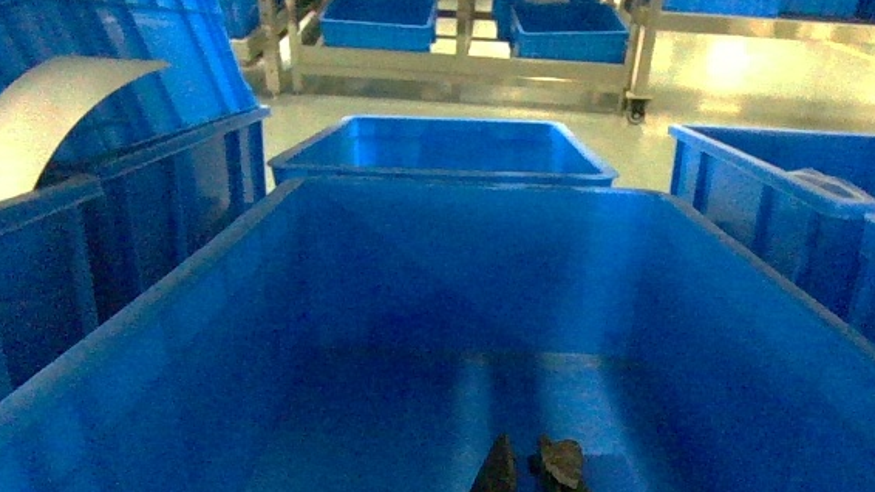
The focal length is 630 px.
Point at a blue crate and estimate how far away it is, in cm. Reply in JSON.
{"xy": [399, 155], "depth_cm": 94.1}
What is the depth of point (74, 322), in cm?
46.1
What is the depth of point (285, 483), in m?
0.40
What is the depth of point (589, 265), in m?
0.54
